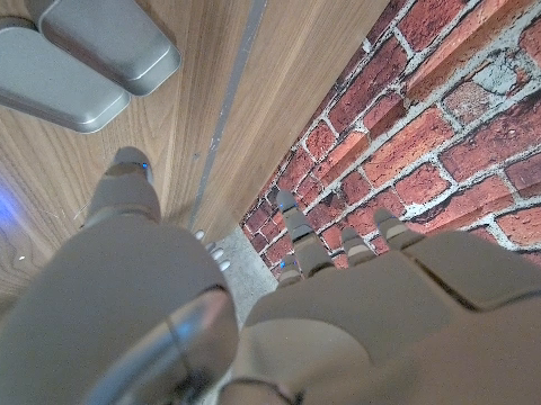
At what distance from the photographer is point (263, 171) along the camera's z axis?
0.69 meters

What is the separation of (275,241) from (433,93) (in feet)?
2.16

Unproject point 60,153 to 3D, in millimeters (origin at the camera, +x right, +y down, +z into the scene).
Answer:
(-210, -45, 274)

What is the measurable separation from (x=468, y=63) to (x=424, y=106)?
7.3 centimetres

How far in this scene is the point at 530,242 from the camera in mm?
361

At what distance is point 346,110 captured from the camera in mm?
513

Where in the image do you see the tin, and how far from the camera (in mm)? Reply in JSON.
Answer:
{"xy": [65, 59], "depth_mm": 208}

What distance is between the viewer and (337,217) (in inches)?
25.15

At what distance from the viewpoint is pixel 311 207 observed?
0.70m

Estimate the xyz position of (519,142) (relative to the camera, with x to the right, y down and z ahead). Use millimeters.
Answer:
(351, -78, 327)

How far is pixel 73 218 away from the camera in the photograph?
0.37 meters

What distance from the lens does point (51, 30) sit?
0.19m

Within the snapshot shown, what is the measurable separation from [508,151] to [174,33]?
1.480 feet

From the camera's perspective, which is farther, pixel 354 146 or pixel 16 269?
pixel 354 146

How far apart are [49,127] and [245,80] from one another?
0.21 m

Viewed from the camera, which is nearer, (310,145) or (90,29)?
(90,29)

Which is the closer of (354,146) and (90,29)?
(90,29)

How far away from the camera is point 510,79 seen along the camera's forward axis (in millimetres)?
312
